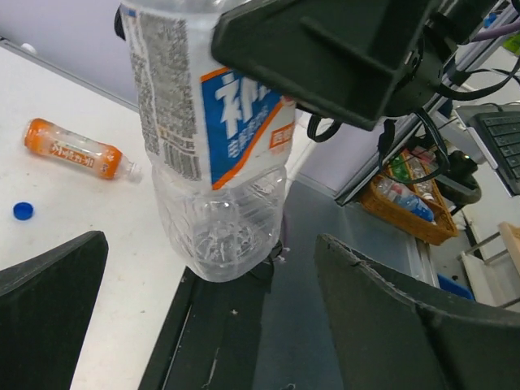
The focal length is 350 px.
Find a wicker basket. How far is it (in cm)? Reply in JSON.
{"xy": [432, 233], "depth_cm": 96.6}
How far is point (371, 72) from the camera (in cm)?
13.9
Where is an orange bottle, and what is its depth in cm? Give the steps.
Pixel: (52, 141)
Edge pixels: (79, 165), (88, 139)
Apparent size = √((88 - 79)² + (165 - 139)²) = 28 px
True size ≈ 5.3 cm
Depth = focal length · true size / apparent size = 350 · 5.3 / 28 = 66.2 cm
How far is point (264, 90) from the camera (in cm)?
13.5
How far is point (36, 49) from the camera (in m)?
0.910
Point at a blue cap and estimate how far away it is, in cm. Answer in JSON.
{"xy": [23, 210], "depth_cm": 59.2}
